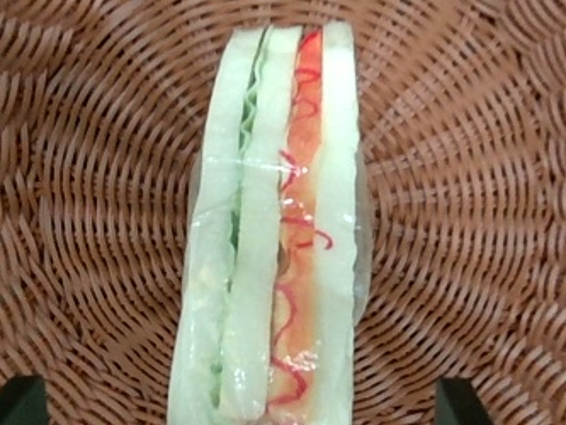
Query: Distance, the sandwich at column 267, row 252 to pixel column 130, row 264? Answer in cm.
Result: 11.2 cm
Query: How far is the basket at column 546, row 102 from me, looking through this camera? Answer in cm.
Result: 25.6 cm
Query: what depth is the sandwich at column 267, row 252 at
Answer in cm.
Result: 19.2 cm
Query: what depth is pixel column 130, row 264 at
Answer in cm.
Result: 28.6 cm
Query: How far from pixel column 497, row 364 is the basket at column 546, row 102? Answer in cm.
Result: 11.3 cm
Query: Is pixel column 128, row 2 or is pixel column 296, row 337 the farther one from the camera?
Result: pixel column 128, row 2
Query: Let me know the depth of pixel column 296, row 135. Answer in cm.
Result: 21.0 cm
